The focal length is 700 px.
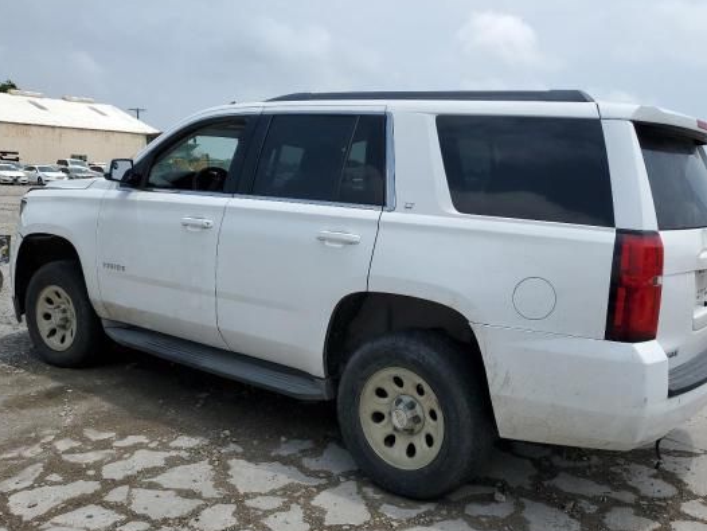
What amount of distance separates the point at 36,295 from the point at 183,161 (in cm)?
169

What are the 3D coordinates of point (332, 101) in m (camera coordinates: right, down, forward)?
(-0.12, -0.92, 3.90)

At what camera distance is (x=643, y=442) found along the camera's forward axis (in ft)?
9.67

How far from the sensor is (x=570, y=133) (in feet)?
9.98

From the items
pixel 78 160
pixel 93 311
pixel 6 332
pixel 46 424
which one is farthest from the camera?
pixel 78 160

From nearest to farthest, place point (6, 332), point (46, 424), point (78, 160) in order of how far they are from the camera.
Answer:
point (46, 424) < point (6, 332) < point (78, 160)

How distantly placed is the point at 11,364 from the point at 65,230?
1216 mm

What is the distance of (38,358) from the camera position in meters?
5.53

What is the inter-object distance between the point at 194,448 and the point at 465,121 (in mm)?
2348

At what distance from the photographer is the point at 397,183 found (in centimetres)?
346

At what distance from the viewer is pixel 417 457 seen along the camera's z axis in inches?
133

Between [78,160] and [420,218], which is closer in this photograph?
[420,218]

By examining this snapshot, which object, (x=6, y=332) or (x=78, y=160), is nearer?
(x=6, y=332)

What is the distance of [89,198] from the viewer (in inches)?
193

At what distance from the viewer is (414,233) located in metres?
3.31

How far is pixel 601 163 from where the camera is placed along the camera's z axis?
295cm

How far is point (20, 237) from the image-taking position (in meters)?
5.33

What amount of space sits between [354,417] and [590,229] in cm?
151

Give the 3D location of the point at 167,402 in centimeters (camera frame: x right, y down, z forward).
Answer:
(-125, 92, 471)

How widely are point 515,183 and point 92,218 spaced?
3.06m

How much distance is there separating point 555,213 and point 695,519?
166cm

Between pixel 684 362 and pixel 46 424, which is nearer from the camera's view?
pixel 684 362

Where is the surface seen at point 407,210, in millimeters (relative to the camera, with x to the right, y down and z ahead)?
(266, -269, 3383)
